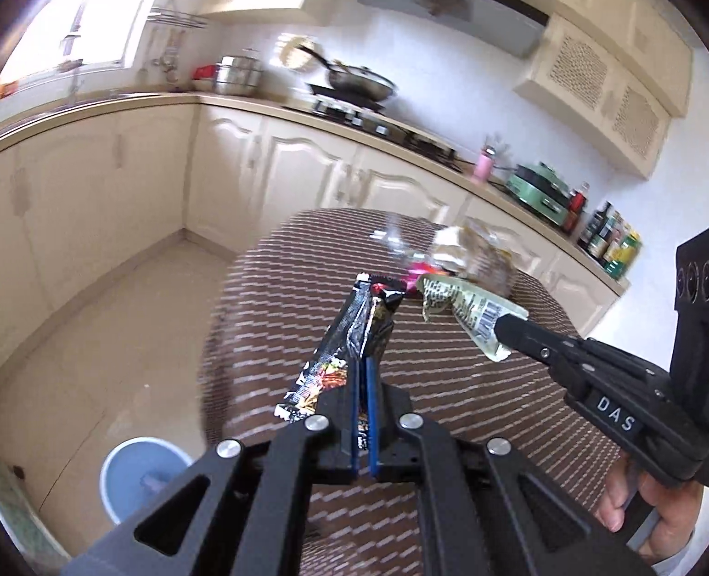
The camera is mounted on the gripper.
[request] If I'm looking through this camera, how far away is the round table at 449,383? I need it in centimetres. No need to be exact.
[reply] about 22 cm
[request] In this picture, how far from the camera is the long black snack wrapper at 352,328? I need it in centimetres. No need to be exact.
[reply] about 13 cm
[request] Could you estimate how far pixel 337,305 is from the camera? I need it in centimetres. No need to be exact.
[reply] about 26 cm
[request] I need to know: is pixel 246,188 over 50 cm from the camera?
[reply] yes
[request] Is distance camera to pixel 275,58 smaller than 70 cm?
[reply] no
